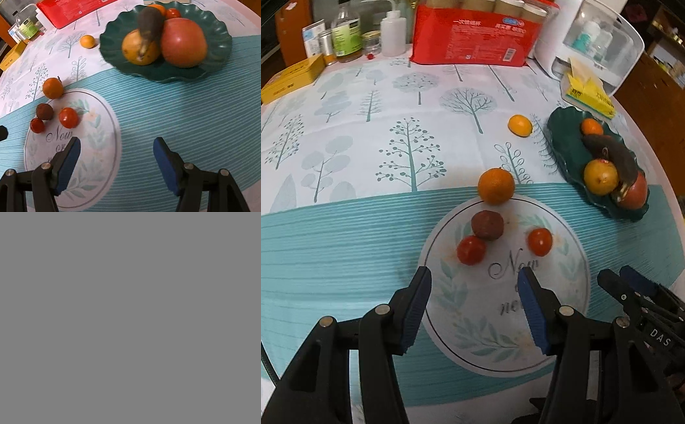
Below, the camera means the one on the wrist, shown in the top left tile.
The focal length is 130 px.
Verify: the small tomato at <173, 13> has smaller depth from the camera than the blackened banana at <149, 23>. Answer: No.
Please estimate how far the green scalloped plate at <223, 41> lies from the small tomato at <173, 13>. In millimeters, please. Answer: About 108 mm.
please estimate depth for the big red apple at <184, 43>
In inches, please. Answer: About 5.2 in.
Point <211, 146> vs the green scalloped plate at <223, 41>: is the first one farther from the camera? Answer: No.
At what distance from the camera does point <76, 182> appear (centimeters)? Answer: About 14.7 cm.
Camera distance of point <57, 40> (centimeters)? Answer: About 35.0 cm.
